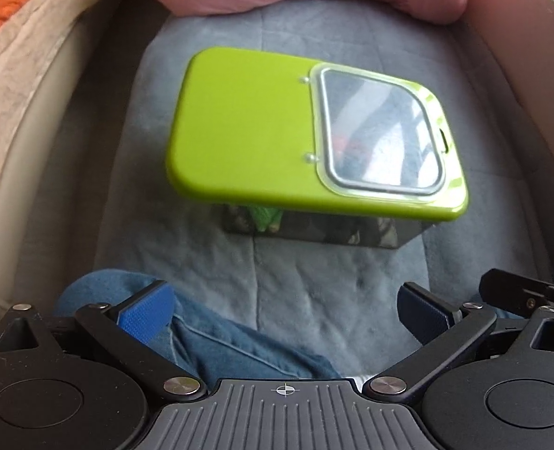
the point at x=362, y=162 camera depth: 39.9 centimetres.
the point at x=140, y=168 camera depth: 49.8 centimetres.
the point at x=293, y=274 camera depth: 48.2 centimetres.
